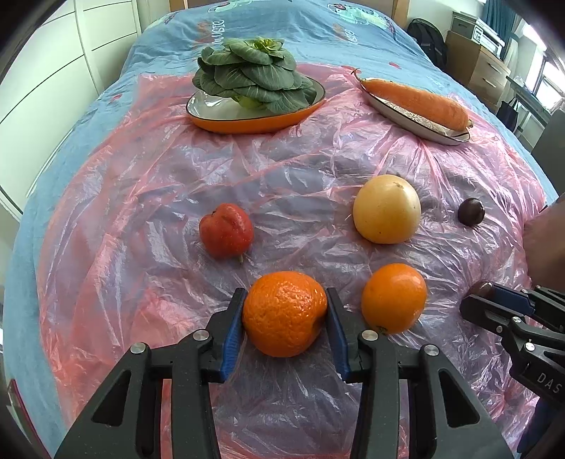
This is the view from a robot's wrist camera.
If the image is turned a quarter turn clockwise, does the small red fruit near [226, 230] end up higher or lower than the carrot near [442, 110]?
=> Higher.
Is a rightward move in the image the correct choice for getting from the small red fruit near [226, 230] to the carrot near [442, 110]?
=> Yes.
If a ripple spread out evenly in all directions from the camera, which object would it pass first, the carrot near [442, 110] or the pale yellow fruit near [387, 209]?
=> The pale yellow fruit.
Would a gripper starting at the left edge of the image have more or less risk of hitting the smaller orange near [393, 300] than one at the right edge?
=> Less.
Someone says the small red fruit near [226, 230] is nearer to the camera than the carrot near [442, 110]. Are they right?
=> Yes.
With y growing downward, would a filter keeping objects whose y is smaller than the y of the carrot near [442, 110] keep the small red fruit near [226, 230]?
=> No.
